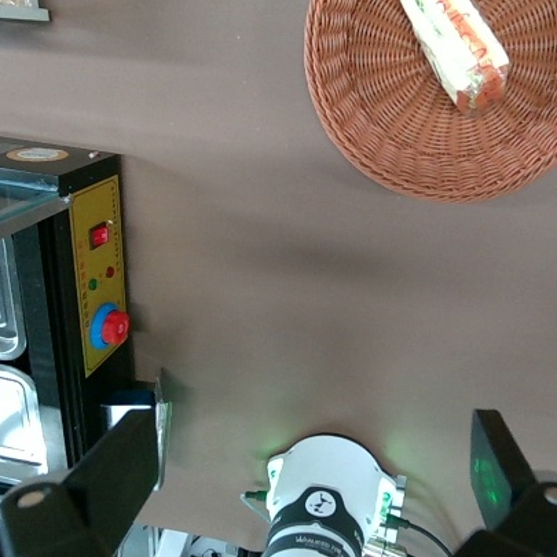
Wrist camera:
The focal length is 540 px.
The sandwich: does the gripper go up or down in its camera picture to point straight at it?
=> up
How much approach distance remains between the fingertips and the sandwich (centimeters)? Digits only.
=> 33.3
